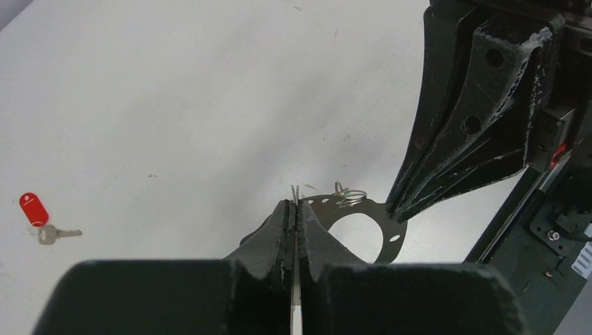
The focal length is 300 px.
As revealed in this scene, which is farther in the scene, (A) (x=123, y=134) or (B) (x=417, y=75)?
(B) (x=417, y=75)

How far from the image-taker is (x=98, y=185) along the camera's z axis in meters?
0.40

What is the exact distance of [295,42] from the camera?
43.9 cm

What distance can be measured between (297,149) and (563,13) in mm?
333

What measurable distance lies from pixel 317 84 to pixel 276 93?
6.1 cm

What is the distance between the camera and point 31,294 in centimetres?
38.2

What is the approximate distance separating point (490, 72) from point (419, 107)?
0.145ft

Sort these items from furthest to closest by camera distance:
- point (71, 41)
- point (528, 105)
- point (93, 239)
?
point (71, 41) → point (93, 239) → point (528, 105)

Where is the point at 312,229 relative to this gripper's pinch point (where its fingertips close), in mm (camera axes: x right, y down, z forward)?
(6, 2, -46)

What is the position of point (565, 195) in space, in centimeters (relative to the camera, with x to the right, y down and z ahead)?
(37.7, 3.8, 42.6)

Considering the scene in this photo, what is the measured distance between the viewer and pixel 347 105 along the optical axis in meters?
0.43

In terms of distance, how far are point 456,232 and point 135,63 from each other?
51.1cm

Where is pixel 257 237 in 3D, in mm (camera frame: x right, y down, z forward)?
(-13, 22, 96)

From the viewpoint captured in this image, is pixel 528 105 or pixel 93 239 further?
pixel 93 239

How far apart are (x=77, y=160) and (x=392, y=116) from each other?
43.8 cm

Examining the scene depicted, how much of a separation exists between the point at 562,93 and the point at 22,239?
554mm

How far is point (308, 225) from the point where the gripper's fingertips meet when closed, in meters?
0.04

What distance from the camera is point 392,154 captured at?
0.43 meters

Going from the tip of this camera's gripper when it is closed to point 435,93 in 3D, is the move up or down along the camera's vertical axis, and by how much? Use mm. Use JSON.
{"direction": "up", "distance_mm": 55}

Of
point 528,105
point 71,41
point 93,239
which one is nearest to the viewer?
point 528,105

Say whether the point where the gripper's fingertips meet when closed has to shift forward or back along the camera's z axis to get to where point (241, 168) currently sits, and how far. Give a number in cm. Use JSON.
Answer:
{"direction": "forward", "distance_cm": 26.6}

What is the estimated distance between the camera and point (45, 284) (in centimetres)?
38.4

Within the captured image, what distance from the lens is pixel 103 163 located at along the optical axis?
1.330ft

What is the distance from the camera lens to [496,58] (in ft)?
0.38

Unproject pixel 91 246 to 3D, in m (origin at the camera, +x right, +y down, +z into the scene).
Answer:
(-0.273, 0.101, 0.392)

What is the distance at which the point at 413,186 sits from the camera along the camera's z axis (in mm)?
172

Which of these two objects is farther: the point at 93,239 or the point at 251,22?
the point at 251,22
